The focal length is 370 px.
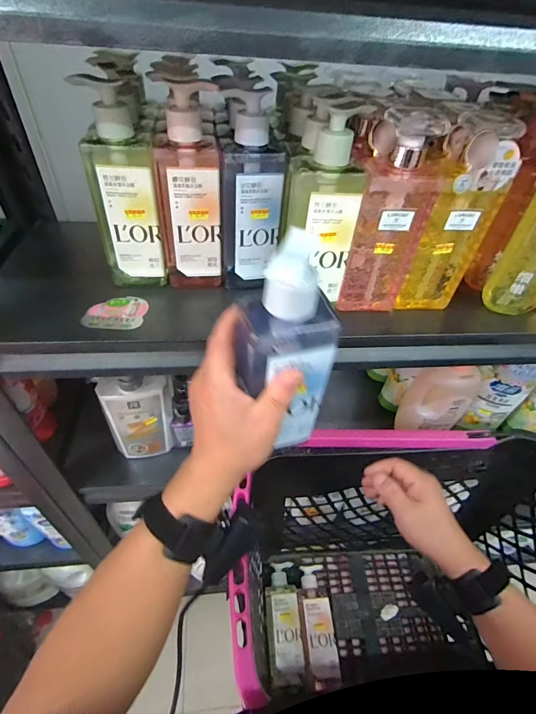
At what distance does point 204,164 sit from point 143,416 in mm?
400

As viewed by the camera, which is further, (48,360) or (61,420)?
(61,420)

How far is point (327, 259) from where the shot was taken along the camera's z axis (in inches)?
16.61

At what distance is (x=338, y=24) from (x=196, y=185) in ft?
0.68

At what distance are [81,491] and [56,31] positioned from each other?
669 millimetres

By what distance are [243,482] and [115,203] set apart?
0.43m

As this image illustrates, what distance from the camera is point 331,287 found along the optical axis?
452 millimetres

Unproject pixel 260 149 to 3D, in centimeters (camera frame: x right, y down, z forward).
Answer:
(-0.8, -22.4, 39.9)

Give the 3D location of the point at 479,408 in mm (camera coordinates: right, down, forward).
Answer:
(404, 98, 709)

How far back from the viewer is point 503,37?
0.25m

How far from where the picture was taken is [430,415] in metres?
0.69

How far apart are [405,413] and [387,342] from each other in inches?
12.10

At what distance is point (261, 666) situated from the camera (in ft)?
2.49

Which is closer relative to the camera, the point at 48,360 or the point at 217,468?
the point at 217,468

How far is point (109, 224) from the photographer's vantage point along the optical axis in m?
0.43

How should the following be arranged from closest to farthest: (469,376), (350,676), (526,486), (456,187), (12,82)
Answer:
1. (456,187)
2. (12,82)
3. (469,376)
4. (526,486)
5. (350,676)

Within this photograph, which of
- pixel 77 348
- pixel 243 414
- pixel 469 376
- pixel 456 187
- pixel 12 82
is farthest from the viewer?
pixel 469 376

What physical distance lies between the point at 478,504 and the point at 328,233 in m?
0.71

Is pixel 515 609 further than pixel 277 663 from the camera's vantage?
No

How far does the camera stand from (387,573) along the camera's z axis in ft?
3.02

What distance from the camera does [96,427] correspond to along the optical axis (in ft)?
2.28

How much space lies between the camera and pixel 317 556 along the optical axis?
0.93m

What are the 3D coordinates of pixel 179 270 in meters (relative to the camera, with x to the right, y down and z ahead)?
(-0.115, -0.113, 0.479)
